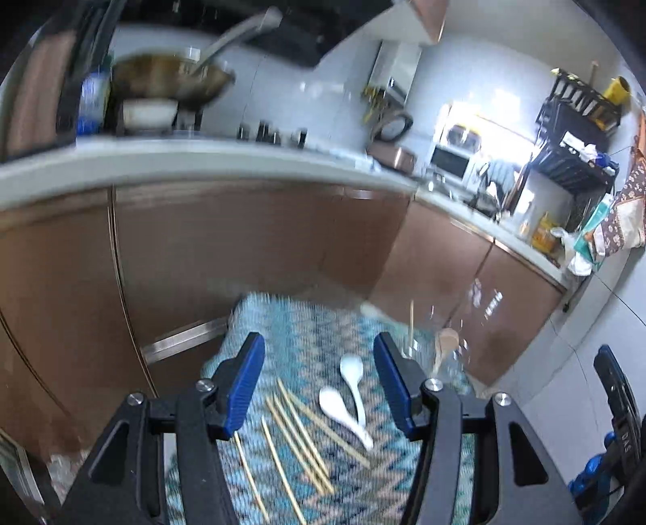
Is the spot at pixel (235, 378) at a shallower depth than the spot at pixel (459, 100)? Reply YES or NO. YES.
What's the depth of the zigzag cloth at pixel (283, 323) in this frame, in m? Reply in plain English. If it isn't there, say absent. The depth of the zigzag cloth at pixel (283, 323) is 0.545m.
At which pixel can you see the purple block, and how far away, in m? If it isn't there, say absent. absent
